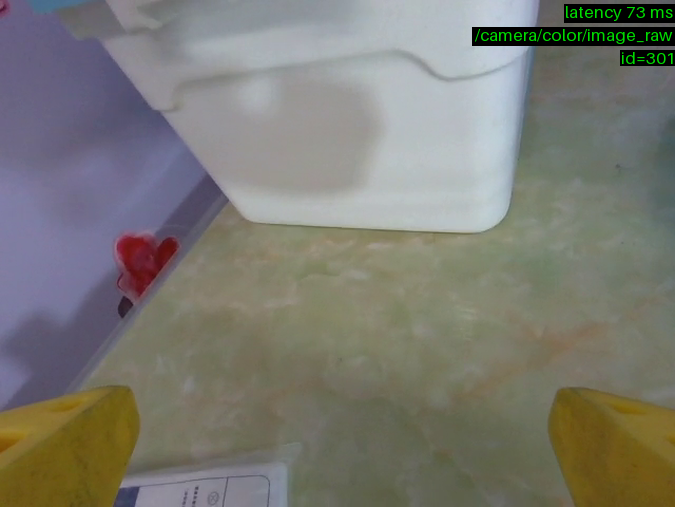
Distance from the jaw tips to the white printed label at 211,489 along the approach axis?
34 millimeters.
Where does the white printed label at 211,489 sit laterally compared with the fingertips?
55 millimeters left.
